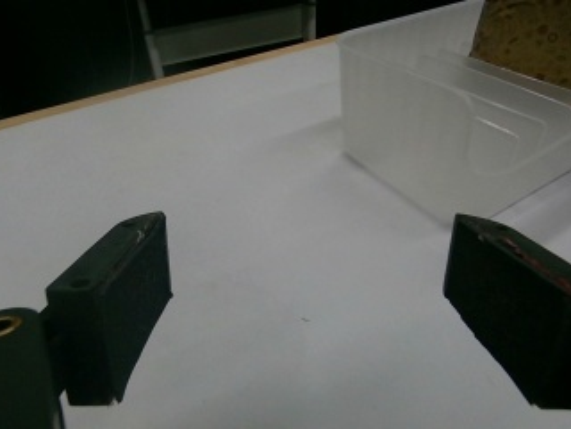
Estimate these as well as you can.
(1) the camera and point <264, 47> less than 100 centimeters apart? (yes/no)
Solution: No
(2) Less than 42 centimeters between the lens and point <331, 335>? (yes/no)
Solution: Yes
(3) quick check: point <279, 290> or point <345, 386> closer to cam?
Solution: Point <345, 386>
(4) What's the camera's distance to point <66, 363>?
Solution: About 6.8 centimeters
